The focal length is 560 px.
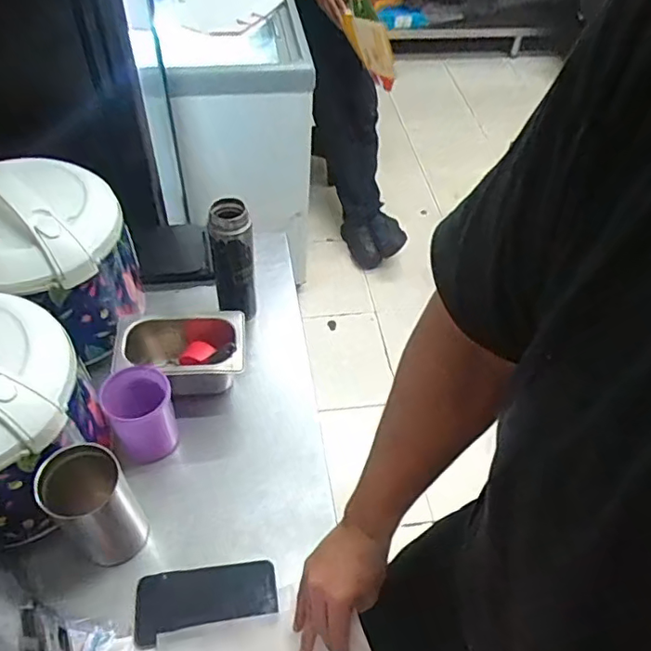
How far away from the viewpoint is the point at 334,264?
6.878 feet

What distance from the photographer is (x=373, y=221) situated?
2210mm

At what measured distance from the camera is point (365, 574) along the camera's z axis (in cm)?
57.3

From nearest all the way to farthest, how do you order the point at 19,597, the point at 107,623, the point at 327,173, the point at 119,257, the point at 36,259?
the point at 19,597, the point at 107,623, the point at 36,259, the point at 119,257, the point at 327,173

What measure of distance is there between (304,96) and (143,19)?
714 millimetres

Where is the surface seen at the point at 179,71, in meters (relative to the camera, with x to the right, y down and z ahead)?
(-0.343, -0.593, 1.375)

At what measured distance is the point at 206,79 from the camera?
4.649 feet

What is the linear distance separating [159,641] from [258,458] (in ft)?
0.866

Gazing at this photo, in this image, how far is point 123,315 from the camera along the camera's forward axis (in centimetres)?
84.3

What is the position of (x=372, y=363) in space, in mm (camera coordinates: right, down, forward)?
(166, 135, 1952)

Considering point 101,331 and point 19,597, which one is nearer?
point 19,597

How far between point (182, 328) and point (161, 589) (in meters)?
0.365

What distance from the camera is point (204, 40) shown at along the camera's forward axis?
163.4 centimetres

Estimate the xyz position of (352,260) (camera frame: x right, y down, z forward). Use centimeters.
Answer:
(10.2, -23.9, 213.0)

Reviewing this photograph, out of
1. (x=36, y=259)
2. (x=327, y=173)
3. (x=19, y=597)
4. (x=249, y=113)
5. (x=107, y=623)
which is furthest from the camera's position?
(x=327, y=173)

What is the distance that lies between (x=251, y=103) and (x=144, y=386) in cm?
102.5

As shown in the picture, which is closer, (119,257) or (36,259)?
(36,259)

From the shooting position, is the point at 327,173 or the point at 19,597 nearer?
the point at 19,597

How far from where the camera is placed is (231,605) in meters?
0.646

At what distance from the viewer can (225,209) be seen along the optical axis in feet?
2.681

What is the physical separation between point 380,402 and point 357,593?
4.283 ft

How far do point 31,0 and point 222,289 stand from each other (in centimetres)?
49.4

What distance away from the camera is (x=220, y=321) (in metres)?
0.841
